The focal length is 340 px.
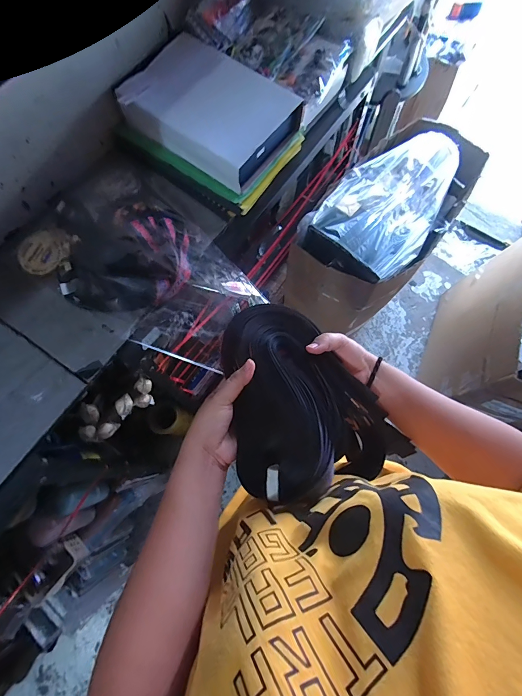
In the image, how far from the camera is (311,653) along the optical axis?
191 millimetres

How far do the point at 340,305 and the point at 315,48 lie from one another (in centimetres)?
57.8

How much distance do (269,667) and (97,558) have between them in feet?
3.21

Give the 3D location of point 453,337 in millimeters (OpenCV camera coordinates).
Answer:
(659, -36, 1164)

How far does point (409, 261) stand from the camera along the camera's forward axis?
84.3 centimetres

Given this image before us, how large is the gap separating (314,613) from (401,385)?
286 millimetres

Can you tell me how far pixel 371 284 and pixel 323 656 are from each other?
2.476 ft

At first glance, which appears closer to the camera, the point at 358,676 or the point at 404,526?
the point at 358,676

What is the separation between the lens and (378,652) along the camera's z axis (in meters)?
0.18

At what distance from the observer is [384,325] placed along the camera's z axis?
1442 millimetres

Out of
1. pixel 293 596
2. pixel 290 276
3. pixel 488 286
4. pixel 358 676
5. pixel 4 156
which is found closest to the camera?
pixel 358 676

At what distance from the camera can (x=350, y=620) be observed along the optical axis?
0.656 ft

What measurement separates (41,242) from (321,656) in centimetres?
68.3

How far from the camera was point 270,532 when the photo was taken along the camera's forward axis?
304mm

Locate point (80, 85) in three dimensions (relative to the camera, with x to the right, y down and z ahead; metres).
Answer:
(-0.326, -0.475, 0.613)

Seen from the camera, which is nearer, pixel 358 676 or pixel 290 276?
pixel 358 676

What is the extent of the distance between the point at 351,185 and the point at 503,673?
0.99 metres

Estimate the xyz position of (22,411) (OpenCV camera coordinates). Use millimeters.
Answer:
(-382, 102, 544)

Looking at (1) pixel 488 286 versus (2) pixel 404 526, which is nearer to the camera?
(2) pixel 404 526

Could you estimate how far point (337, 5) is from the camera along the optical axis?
0.72 metres

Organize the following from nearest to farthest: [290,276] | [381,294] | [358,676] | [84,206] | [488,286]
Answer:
1. [358,676]
2. [84,206]
3. [381,294]
4. [290,276]
5. [488,286]

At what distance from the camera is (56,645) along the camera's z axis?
1.10 m

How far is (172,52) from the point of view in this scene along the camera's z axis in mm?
689
